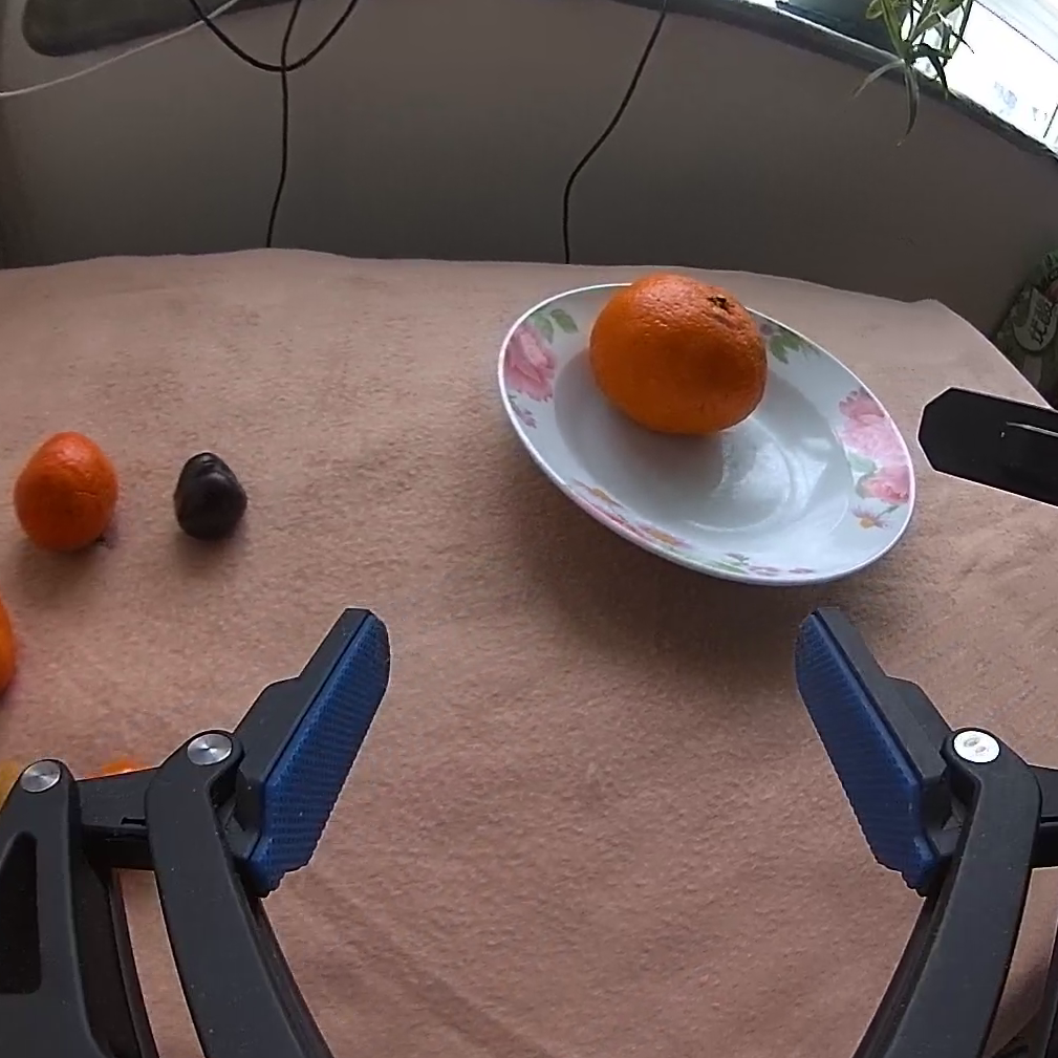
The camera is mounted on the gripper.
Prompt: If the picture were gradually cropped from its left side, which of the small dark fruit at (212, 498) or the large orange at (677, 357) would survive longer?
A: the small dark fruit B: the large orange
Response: B

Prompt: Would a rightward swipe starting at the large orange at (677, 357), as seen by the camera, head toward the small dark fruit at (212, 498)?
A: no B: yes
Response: A

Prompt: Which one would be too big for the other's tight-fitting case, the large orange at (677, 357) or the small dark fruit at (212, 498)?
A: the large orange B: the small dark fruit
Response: A

